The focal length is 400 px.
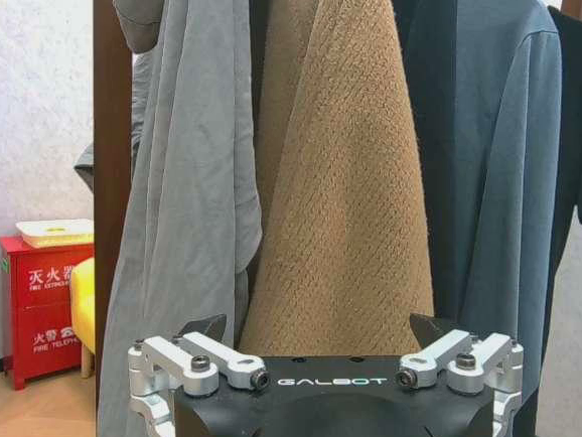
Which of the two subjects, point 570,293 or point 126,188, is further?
point 570,293

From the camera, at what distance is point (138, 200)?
31.8 cm

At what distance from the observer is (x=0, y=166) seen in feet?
5.129

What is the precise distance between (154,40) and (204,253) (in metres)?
0.199

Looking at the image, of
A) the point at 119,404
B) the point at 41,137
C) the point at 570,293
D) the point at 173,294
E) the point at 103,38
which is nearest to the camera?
the point at 173,294

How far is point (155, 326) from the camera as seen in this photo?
0.265 meters

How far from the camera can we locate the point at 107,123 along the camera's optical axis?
39.4 centimetres

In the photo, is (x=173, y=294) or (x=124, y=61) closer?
(x=173, y=294)

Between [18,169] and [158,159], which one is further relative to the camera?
[18,169]

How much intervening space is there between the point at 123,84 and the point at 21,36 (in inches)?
61.42

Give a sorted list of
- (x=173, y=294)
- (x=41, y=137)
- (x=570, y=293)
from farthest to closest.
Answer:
(x=41, y=137)
(x=570, y=293)
(x=173, y=294)

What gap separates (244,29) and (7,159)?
1.706m

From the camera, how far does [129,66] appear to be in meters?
0.399

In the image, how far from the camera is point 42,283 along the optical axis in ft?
4.990

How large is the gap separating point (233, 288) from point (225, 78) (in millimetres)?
136

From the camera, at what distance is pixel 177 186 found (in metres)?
0.255

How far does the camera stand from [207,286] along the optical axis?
258 millimetres

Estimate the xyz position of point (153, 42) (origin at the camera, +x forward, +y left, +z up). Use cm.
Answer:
(34.0, 11.6, 14.8)

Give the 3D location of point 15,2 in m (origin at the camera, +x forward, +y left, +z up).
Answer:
(1.529, 1.036, 0.812)

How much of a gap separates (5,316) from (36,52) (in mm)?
1047

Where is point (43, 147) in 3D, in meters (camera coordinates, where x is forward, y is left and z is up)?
(1.656, 1.021, 0.293)

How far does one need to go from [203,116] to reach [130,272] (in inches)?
5.97

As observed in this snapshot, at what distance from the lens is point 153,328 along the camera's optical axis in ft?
0.870
